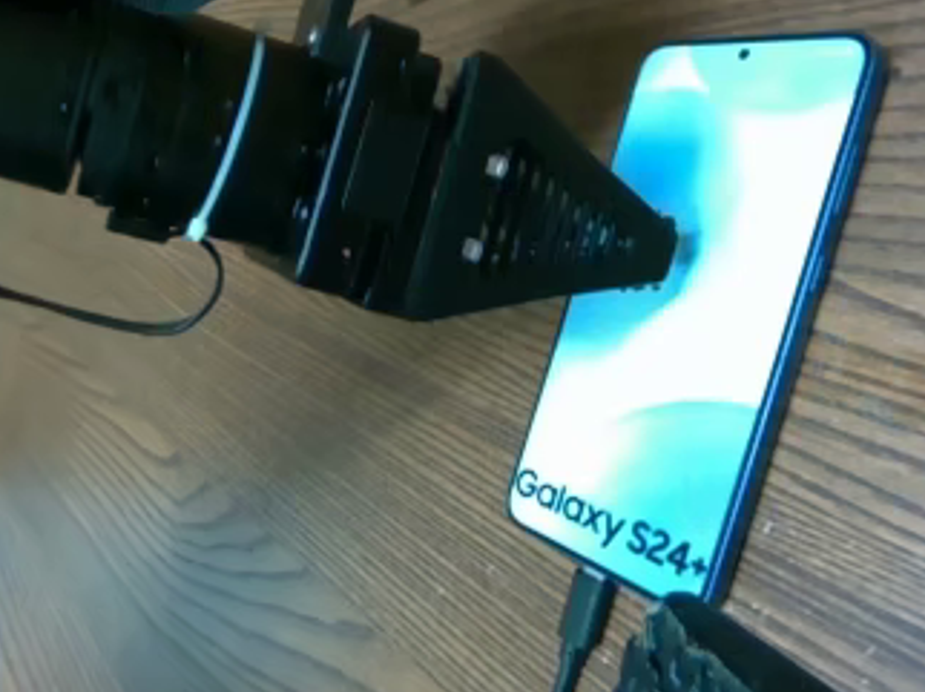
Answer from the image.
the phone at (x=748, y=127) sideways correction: right by 4.5 inches
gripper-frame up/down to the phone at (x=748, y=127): up by 0.2 inches
